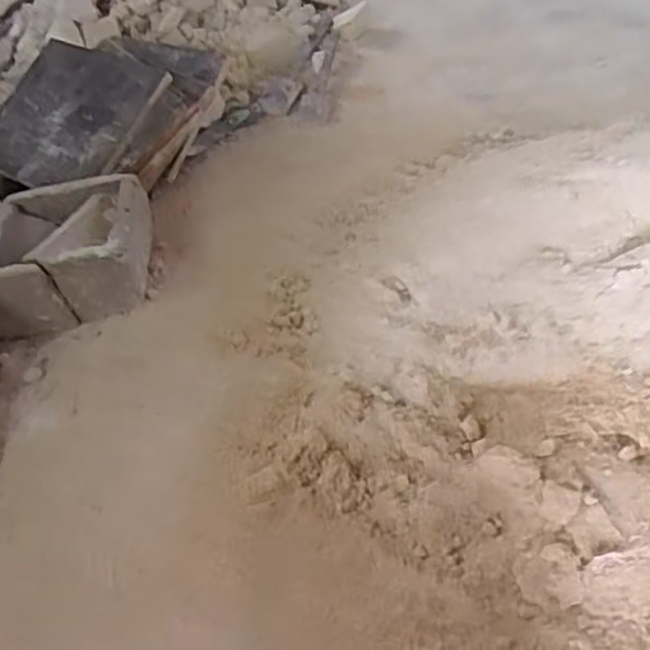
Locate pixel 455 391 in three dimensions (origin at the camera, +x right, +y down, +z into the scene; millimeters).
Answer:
(139, 71, 778)

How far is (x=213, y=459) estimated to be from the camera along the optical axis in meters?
0.761

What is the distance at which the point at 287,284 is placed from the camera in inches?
36.24

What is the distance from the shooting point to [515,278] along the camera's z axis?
743 mm

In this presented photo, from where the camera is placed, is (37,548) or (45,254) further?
(45,254)

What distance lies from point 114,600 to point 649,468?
502mm

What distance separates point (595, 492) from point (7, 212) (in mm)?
776

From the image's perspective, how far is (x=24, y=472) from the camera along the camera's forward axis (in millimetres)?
778

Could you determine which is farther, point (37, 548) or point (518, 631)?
point (37, 548)

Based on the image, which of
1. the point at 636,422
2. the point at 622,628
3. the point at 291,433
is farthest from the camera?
the point at 291,433

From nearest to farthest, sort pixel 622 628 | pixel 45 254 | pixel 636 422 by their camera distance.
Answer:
pixel 622 628 → pixel 636 422 → pixel 45 254

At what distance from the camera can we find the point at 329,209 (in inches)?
40.21

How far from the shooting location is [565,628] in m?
0.614

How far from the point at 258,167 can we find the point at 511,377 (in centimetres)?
59.2

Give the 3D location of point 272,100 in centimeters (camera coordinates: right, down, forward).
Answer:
(-9.0, -38.3, 123.9)

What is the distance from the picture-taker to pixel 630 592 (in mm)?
617

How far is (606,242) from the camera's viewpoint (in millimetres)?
721

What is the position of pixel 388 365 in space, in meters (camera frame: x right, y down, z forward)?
(0.066, 0.042, 0.767)

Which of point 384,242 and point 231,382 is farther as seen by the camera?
point 384,242

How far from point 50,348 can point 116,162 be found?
28.2 cm

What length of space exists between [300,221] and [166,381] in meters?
0.322

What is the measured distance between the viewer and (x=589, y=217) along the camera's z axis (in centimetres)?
72.4

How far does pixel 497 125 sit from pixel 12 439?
0.824 meters
